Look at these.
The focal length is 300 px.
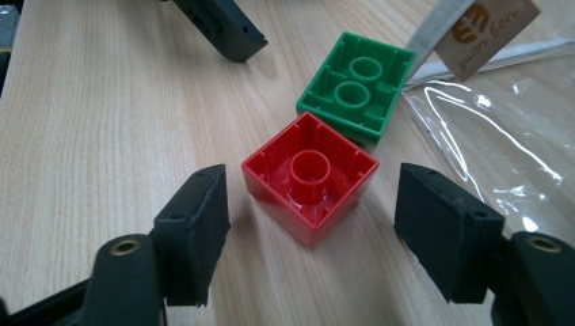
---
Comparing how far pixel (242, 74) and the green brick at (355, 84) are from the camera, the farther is pixel (242, 74).
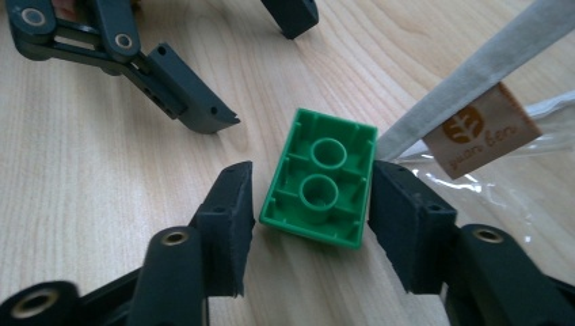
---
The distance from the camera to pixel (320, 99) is 15 cm.
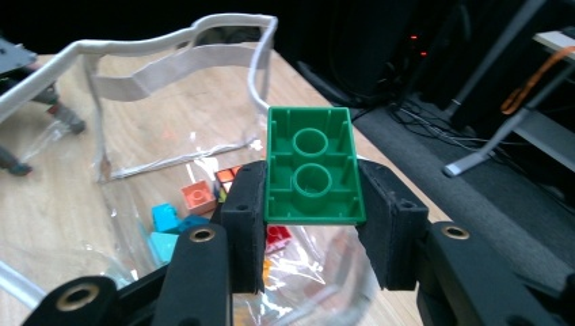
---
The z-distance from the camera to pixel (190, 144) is 43 cm.
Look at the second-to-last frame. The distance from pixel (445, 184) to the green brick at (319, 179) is 7 cm.
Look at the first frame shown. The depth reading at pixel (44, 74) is 15 cm.
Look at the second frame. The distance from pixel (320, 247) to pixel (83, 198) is 9 cm.
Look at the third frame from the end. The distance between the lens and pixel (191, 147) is 12 cm.
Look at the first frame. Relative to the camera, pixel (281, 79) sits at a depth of 15 cm.
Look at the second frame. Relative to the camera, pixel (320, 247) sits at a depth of 11 cm.
